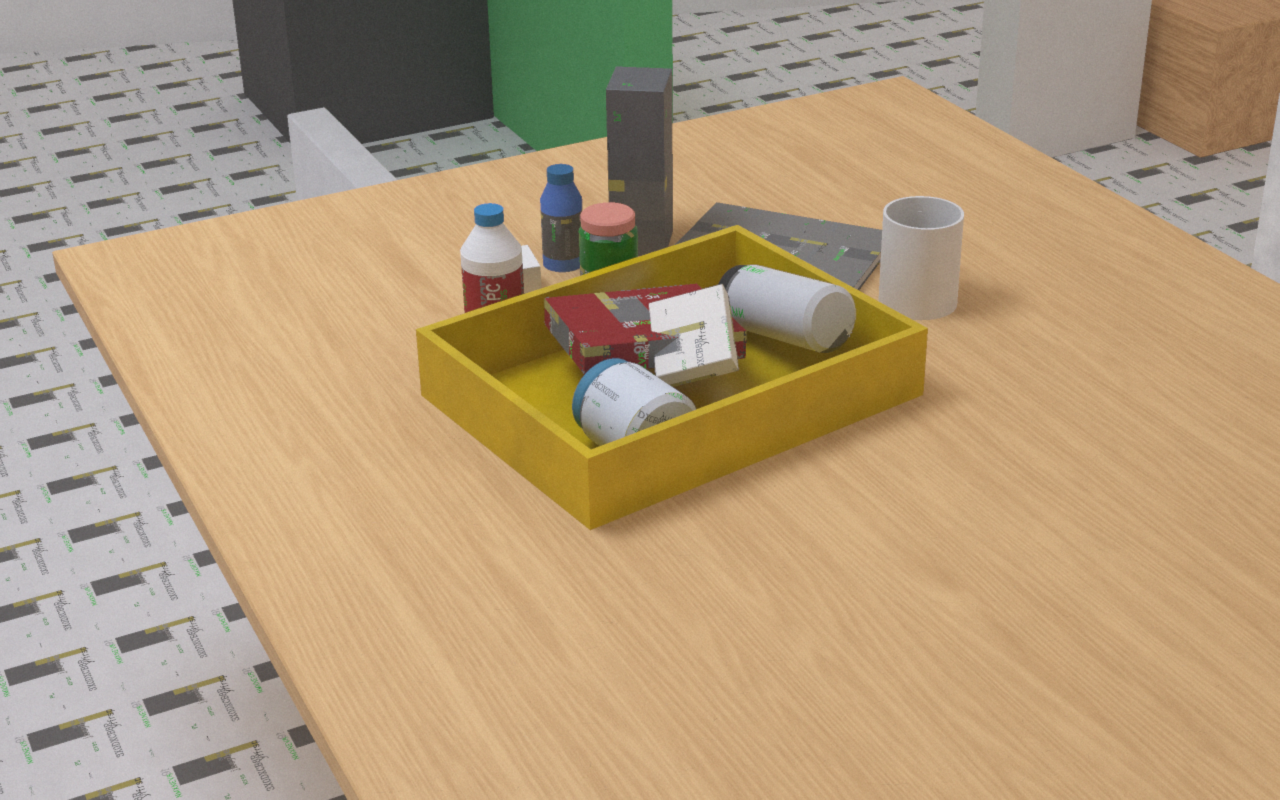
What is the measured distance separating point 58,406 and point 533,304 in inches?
63.32

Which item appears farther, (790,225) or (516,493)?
(790,225)

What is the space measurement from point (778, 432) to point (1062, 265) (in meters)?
0.524

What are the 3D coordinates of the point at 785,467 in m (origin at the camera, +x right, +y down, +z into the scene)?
(0.136, 0.063, 1.772)

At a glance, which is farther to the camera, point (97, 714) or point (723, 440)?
point (97, 714)

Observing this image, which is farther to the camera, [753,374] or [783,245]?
[783,245]

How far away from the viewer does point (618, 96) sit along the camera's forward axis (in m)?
2.073

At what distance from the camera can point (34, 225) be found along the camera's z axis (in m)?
3.902

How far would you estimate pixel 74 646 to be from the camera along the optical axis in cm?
267.3

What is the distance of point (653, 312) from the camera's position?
1.838 m

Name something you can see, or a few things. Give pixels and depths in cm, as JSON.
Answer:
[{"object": "jar", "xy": [790, 307], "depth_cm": 186.7}, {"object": "mug", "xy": [921, 256], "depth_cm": 198.5}]

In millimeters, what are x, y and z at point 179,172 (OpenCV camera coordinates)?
(-1001, -495, 4130)

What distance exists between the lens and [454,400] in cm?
183.7

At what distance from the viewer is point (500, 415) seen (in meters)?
1.764

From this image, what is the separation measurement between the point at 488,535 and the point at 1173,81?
2.888 m

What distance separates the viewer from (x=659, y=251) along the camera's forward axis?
6.576 ft

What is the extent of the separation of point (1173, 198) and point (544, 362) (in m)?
2.355

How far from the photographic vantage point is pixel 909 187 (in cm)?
232.3
